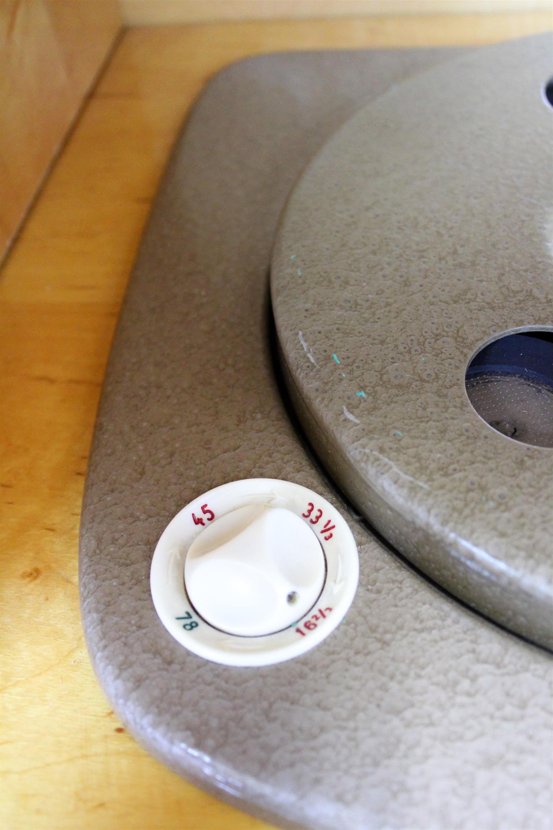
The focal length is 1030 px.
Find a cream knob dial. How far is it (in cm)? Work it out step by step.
Location: (255, 571)
Edges: (189, 596), (320, 544)
Apparent size = sqrt((320 - 189)**2 + (596 - 544)**2) = 141 px
Actual size ~ 3.3 cm
Distance = focal length * actual size / apparent size = 1030 * 3.3 / 141 = 24.1 cm
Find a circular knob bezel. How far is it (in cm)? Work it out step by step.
Location: (260, 644)
Edges: (153, 601), (355, 548)
Apparent size = sqrt((355 - 153)**2 + (601 - 548)**2) = 209 px
Actual size ~ 5.0 cm
Distance = focal length * actual size / apparent size = 1030 * 5.0 / 209 = 24.6 cm
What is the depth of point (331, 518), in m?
0.25
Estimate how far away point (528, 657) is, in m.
0.23
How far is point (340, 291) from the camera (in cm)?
27.7
